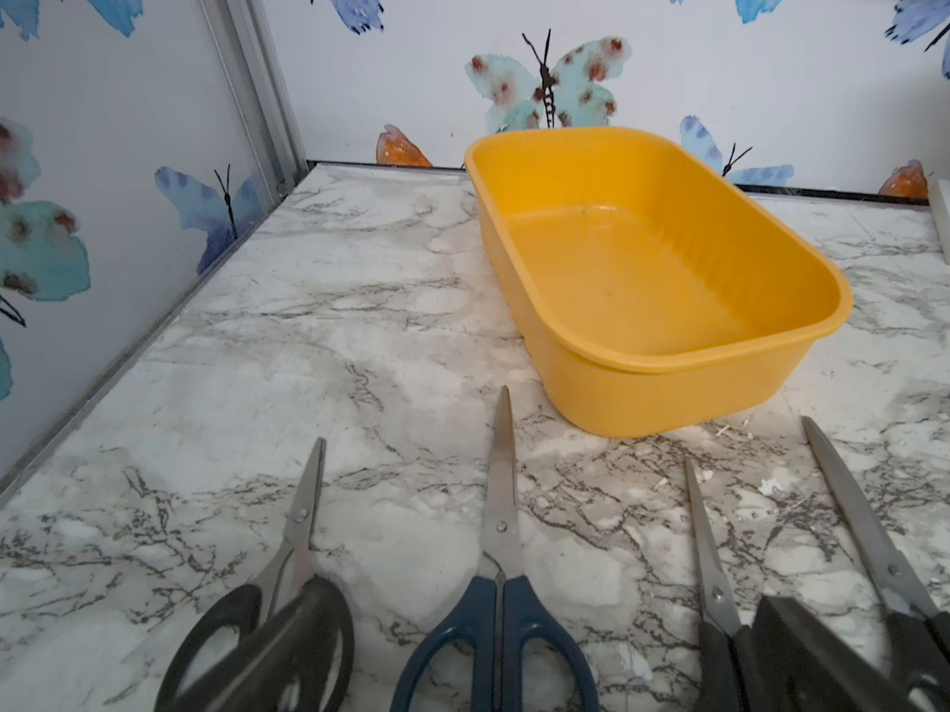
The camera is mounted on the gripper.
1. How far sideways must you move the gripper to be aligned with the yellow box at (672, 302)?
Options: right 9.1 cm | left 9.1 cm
right 9.1 cm
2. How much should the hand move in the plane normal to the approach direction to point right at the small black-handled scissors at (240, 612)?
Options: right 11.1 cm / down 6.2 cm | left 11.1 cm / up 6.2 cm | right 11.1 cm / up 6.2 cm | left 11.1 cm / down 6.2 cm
left 11.1 cm / down 6.2 cm
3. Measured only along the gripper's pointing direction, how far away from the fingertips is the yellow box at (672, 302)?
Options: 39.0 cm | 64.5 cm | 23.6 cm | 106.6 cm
23.6 cm
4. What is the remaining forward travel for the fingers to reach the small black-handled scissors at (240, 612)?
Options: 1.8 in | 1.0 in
1.8 in
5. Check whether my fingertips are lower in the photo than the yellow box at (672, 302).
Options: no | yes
yes
